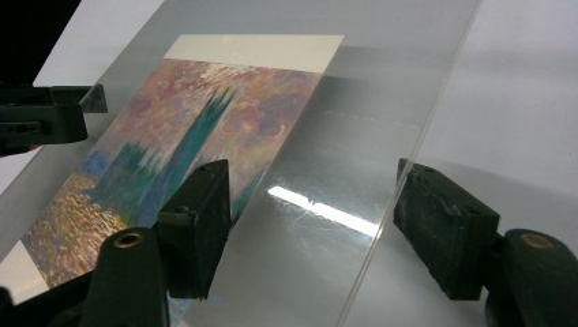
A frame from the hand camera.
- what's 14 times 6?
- it's 84
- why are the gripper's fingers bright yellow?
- they aren't yellow, they're black.
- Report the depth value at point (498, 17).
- That's 12.6 cm.
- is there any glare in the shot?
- yeah, there's a bright white streak of reflected light near the middle.
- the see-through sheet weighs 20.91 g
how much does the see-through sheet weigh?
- 20.91 g
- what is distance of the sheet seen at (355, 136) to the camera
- Roughly 14.1 cm.
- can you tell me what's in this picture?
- black gripper fingers are around a clear plastic-looking sheet, with a colorful painting print on a pale surface.
